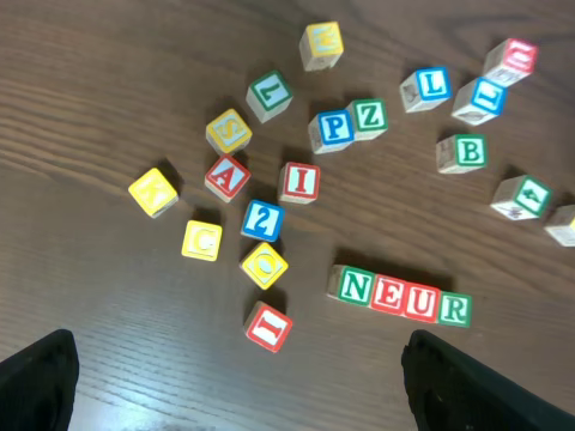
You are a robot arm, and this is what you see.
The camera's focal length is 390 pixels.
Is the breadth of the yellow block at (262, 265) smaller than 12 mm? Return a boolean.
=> False
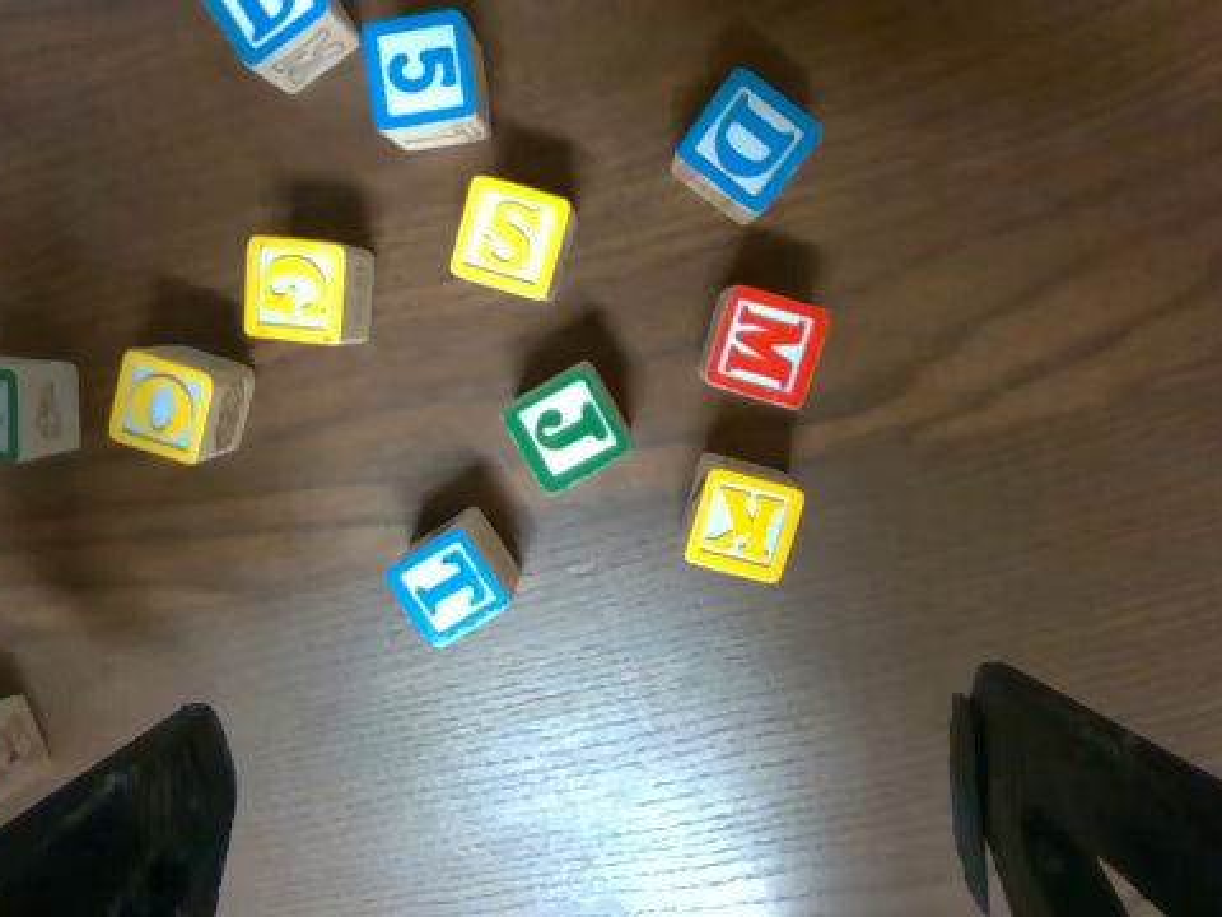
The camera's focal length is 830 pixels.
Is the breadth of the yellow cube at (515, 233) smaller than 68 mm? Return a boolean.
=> True
